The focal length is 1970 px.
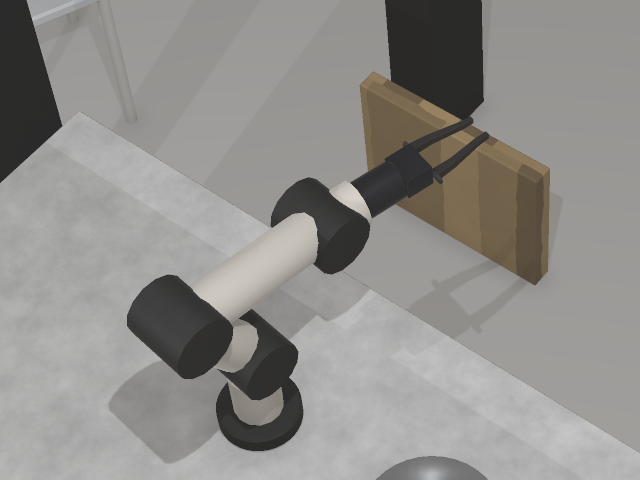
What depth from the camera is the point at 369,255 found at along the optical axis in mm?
4441

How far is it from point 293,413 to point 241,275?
339mm

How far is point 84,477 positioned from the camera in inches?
123.66

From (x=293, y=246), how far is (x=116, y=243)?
0.550m

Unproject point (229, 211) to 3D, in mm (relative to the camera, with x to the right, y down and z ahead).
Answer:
(-158, -50, 3441)

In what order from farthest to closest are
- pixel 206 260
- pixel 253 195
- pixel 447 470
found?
pixel 253 195
pixel 206 260
pixel 447 470

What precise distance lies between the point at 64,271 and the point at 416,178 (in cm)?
68.5

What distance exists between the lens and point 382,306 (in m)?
3.294

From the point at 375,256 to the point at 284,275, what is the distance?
1.495 meters

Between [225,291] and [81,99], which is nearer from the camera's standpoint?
[225,291]

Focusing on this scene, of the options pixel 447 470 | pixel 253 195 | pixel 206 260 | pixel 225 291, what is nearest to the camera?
pixel 225 291

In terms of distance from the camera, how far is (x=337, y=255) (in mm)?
3034

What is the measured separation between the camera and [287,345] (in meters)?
2.990

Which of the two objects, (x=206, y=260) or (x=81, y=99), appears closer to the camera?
(x=206, y=260)

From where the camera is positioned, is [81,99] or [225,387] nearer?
[225,387]

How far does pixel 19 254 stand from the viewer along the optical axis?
3.421m

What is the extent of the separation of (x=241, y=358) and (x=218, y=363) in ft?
0.135

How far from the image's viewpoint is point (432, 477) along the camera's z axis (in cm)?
307.9

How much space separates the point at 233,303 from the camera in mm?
2874

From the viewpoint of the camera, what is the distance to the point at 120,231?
3434 mm

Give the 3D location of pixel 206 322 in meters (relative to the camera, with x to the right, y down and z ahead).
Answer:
(-0.161, 0.117, 2.792)

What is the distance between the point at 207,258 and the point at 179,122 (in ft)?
4.542

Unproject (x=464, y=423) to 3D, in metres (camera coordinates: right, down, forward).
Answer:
(0.231, 0.293, 3.145)
